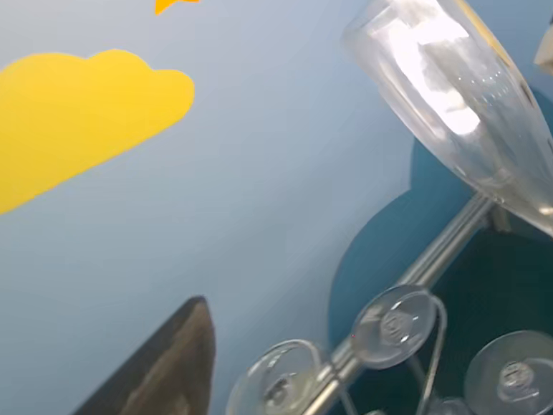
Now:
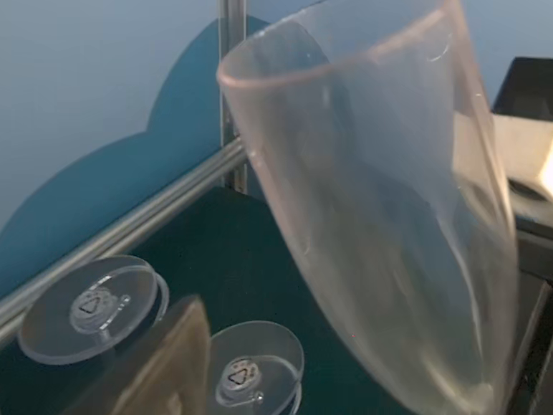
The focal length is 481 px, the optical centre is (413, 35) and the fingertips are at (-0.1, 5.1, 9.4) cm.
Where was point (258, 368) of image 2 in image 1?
[530, 369]
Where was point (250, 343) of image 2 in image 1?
[521, 349]
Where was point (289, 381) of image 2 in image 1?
out of view
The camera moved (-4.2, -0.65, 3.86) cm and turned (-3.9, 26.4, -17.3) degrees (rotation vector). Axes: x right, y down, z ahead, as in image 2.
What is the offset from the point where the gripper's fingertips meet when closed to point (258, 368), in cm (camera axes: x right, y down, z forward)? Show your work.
Same point in image 1: (530, 369)
Lens distortion: small, but non-square pixels can throw off triangulation
Depth ≈ 28.8 cm
Right of the camera ≈ -9.2 cm
Down from the camera ≈ 18.4 cm
Offset = (right, down, depth) − fingertips = (-9.2, 18.4, 28.8) − (-0.1, 5.1, 9.4) = (-9.1, 13.3, 19.4) cm
Would the fingertips close on that exact spot? no
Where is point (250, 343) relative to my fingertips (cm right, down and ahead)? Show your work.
Same point in image 1: (521, 349)
Lens distortion: small, but non-square pixels can throw off triangulation
Depth ≈ 30.2 cm
Right of the camera ≈ -10.2 cm
Down from the camera ≈ 17.9 cm
Offset = (right, down, depth) − fingertips = (-10.2, 17.9, 30.2) − (-0.1, 5.1, 9.4) = (-10.1, 12.8, 20.8) cm
Would the fingertips close on that exact spot? no
